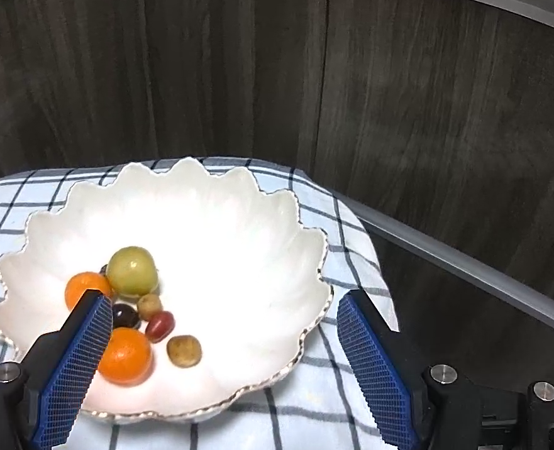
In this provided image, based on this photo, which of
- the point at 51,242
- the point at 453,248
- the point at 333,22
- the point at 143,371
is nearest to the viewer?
the point at 143,371

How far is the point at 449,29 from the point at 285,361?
1.182 ft

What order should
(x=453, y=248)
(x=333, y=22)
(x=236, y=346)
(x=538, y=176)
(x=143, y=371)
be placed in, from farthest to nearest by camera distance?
(x=453, y=248) > (x=333, y=22) > (x=538, y=176) > (x=236, y=346) > (x=143, y=371)

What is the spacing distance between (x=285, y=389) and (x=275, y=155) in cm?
39.9

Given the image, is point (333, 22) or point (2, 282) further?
point (333, 22)

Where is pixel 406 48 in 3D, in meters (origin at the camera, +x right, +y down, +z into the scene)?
(0.153, -0.195, 0.391)

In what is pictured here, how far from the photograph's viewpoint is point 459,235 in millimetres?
478

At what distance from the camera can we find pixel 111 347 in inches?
10.23

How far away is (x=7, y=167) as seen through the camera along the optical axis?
1.755 ft

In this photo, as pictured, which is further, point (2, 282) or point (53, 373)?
point (2, 282)

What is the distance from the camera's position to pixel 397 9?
0.371m

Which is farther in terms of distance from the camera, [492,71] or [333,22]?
[333,22]

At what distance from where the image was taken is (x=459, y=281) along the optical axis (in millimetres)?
504

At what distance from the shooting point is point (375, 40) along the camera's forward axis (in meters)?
0.409

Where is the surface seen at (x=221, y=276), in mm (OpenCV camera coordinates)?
(-53, 50, 372)

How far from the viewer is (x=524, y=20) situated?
0.954 ft

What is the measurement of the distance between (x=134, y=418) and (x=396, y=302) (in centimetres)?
48.1

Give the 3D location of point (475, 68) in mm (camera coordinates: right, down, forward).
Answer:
(220, -160, 356)

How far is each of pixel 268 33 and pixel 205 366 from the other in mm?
428

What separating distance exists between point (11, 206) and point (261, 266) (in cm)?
34.4

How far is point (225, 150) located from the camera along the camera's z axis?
26.54 inches

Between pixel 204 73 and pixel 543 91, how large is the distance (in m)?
0.510

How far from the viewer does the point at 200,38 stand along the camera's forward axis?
56.7cm
